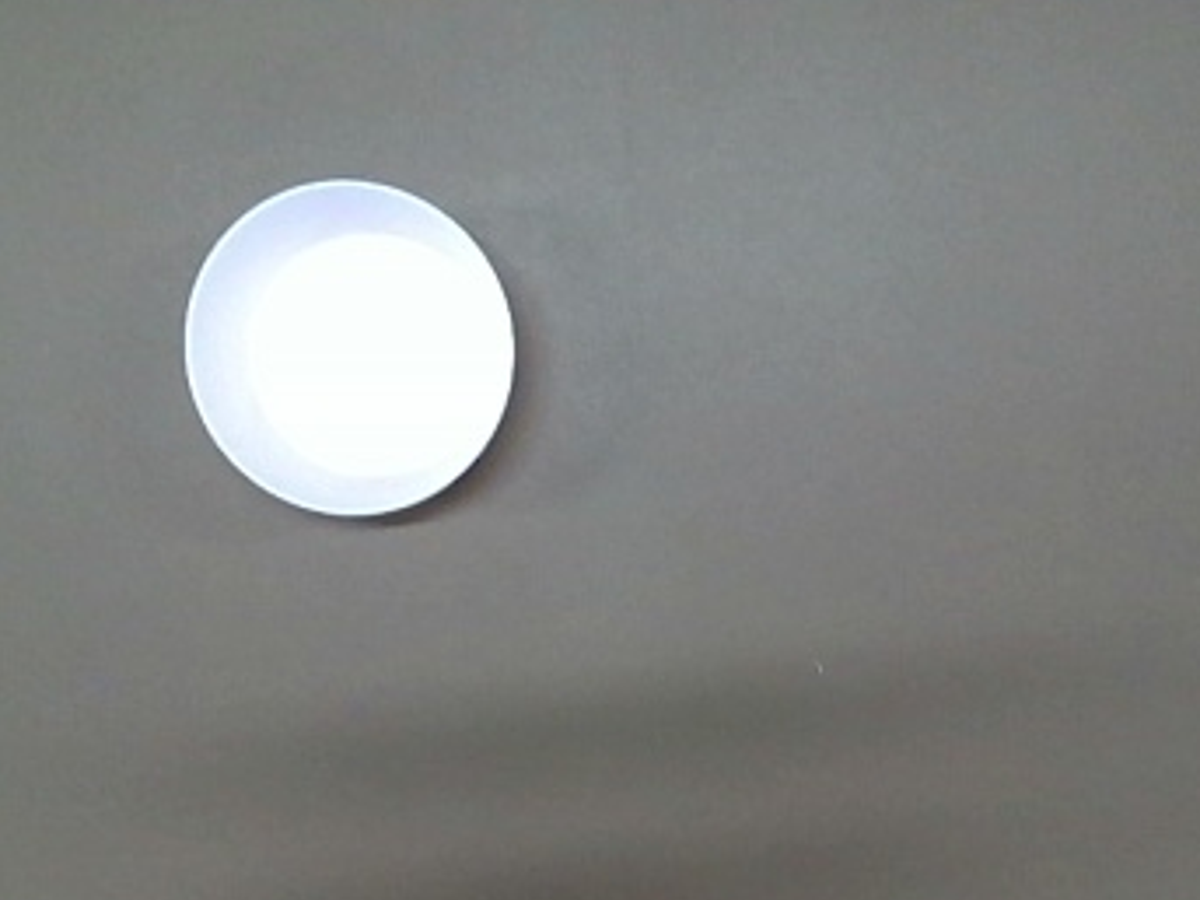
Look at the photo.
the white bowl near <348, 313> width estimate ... 12.7 centimeters.
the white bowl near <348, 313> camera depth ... 53.2 centimeters.
